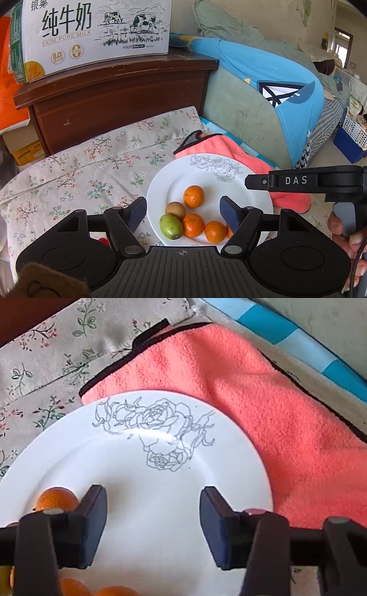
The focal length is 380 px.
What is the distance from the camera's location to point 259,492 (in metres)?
0.214

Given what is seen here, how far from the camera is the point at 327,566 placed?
3.13 inches

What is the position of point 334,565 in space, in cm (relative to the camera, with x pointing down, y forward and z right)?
(2.5, 7.3, 3.2)

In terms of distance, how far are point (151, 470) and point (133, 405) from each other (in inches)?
2.16

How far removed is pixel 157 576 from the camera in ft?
0.704

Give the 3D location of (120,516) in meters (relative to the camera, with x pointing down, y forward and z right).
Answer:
(0.045, 0.245, -0.040)

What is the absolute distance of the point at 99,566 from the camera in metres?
0.229

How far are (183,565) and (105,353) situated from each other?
0.246 meters

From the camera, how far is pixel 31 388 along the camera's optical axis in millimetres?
369

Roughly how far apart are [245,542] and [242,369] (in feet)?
0.681

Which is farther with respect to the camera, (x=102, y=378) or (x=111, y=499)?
(x=102, y=378)

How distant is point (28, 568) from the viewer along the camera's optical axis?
6.9 cm

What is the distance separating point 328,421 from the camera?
0.226 metres

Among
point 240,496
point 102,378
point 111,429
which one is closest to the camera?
point 240,496

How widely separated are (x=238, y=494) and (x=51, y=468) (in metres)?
0.146

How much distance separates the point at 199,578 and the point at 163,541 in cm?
3.5

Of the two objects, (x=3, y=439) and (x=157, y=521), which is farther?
(x=3, y=439)

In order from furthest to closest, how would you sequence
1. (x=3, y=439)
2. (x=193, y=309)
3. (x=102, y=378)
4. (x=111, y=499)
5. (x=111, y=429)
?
(x=193, y=309), (x=3, y=439), (x=102, y=378), (x=111, y=429), (x=111, y=499)

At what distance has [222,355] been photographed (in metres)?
0.294

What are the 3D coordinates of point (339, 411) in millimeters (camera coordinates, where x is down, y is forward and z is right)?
(-22, 257, 111)

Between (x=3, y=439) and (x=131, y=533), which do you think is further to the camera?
(x=3, y=439)

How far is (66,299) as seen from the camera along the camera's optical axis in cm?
38.1

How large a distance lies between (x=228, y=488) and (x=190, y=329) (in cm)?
14.4
